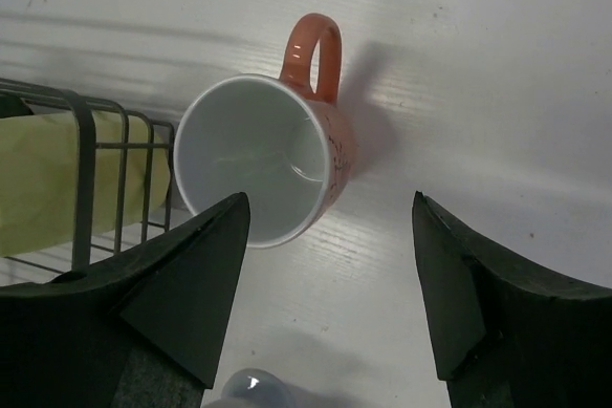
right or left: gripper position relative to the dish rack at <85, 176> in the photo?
Right.
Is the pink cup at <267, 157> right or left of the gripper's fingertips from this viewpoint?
Left.
